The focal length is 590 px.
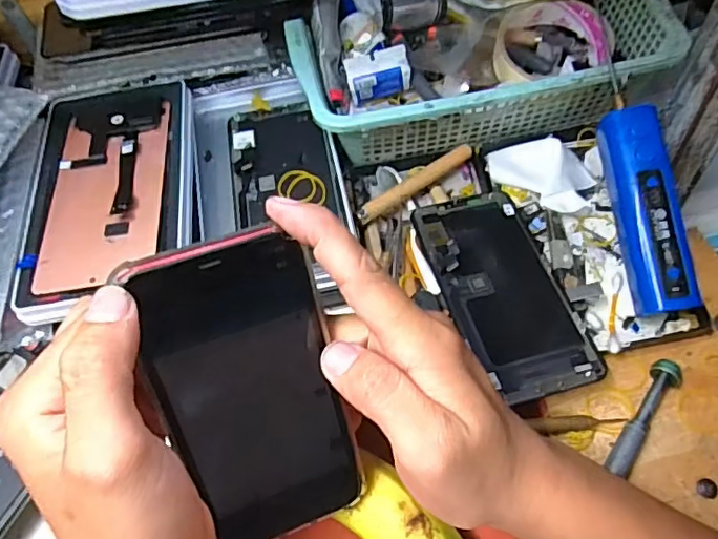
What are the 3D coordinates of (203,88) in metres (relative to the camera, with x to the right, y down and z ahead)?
(-0.120, -0.139, 0.468)

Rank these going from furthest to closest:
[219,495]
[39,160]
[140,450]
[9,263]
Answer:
[39,160]
[9,263]
[219,495]
[140,450]

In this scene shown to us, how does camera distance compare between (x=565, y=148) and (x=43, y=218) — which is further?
(x=565, y=148)

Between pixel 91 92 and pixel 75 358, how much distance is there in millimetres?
307

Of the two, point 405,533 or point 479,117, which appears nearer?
point 405,533

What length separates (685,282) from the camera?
34.2 centimetres

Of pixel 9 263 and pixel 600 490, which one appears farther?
pixel 9 263

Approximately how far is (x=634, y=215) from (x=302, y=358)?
9.22 inches

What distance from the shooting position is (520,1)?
0.443 metres

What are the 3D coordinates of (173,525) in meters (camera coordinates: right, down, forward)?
(-0.065, 0.090, 0.206)

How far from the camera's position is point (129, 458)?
0.628 ft

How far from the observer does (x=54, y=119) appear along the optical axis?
42.8 cm

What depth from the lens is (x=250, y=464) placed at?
26.6 cm

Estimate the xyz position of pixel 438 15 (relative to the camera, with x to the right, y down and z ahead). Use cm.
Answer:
(6.2, -19.5, 46.0)

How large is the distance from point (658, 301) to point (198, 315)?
0.267 m

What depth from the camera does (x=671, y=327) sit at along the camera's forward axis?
363mm

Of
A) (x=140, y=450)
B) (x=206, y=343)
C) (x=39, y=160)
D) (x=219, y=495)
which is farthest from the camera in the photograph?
(x=39, y=160)

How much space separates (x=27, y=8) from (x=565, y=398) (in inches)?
19.72

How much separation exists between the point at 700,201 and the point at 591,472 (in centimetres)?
36.7

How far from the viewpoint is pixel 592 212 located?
1.374ft

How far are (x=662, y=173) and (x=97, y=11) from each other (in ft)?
1.229

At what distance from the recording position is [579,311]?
0.359 meters

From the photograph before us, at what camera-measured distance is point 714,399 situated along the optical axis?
0.340 metres
